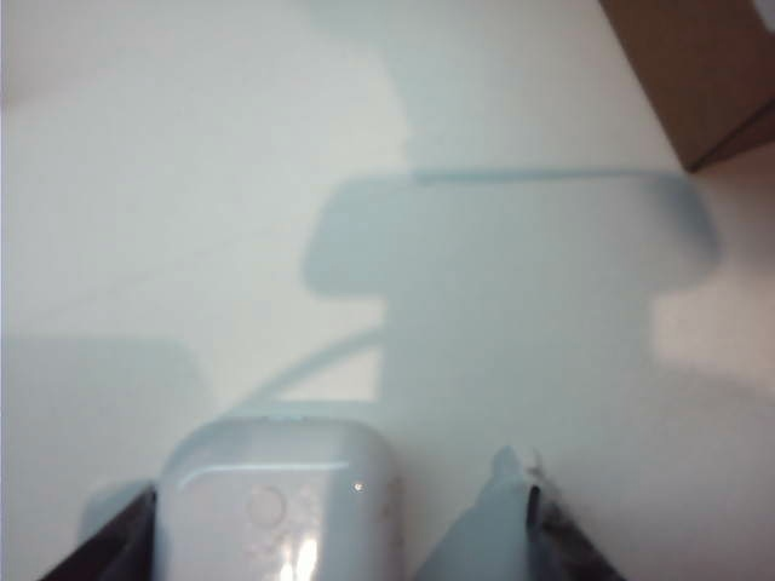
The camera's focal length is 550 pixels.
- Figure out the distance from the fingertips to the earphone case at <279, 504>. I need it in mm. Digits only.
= 15
